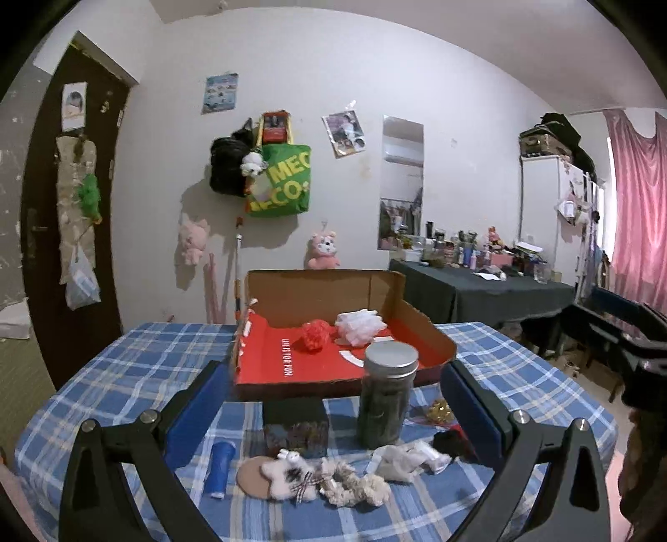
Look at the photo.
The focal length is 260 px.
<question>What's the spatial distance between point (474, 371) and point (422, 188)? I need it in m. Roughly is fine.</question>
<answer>1.39 meters.</answer>
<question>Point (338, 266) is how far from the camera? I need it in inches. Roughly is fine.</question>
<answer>60 inches.</answer>
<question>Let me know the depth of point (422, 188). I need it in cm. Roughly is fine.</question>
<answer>150 centimeters.</answer>
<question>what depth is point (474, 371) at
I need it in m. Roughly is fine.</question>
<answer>0.43 meters.</answer>
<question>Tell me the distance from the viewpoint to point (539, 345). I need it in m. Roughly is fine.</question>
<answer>1.38 meters.</answer>
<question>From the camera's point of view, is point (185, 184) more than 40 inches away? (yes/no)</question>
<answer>Yes.</answer>
